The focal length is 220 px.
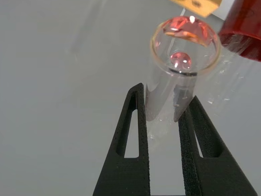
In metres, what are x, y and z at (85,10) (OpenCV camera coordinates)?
(-0.083, -0.163, 0.407)

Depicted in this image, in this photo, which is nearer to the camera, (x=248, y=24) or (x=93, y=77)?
(x=248, y=24)

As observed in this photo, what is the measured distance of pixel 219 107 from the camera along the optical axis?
1.469 ft

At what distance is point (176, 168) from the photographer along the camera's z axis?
1.528 feet

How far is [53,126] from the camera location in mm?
433

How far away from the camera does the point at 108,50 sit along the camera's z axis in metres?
0.42

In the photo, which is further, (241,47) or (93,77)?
(93,77)

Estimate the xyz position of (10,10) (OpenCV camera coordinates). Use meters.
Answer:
(-0.216, -0.158, 0.399)

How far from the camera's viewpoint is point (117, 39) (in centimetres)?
41.7

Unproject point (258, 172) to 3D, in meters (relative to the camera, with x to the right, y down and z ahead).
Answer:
(0.291, 0.168, 0.470)

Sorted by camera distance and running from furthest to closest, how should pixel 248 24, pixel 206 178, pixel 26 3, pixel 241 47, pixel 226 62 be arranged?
pixel 226 62
pixel 26 3
pixel 241 47
pixel 248 24
pixel 206 178

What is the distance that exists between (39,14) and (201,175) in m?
0.42

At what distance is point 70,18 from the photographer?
40.7 cm

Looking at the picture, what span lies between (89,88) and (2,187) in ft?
0.87

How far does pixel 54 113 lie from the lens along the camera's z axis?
1.411ft

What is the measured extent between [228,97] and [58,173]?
0.39m

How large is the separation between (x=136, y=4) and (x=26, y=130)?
1.060ft

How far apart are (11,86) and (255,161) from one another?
0.53m

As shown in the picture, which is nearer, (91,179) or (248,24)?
(248,24)

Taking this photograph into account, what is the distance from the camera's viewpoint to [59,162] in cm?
44.3

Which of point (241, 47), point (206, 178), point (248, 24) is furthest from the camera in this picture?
point (241, 47)

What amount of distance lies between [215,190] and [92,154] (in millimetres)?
403

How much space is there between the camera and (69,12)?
0.41 m
